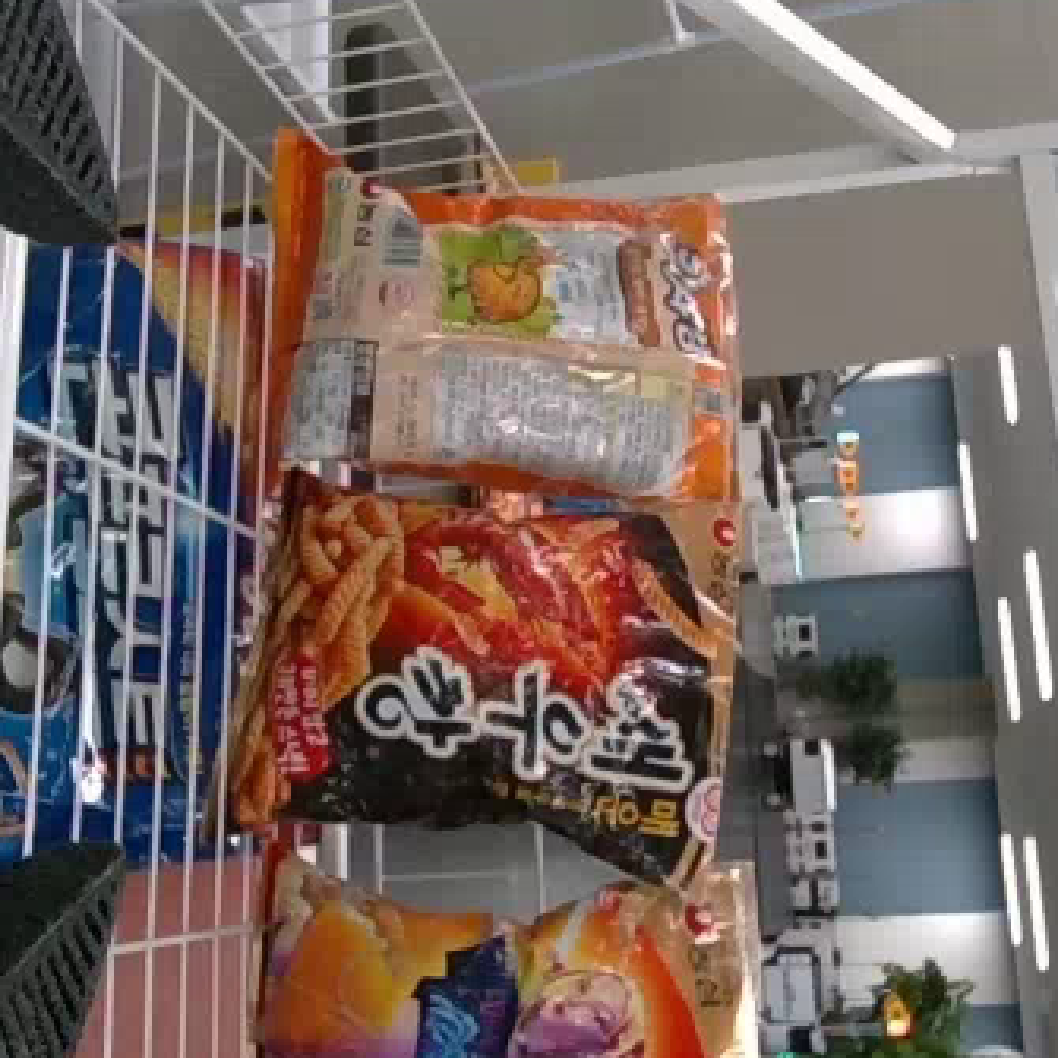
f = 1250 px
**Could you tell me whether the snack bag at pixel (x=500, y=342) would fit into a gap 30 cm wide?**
Yes

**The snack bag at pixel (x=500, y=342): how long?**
20.5 cm

